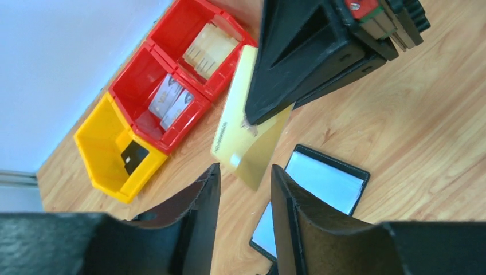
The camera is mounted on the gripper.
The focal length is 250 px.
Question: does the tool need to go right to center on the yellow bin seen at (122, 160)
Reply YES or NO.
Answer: NO.

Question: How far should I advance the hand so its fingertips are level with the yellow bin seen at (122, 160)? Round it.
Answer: 0.21m.

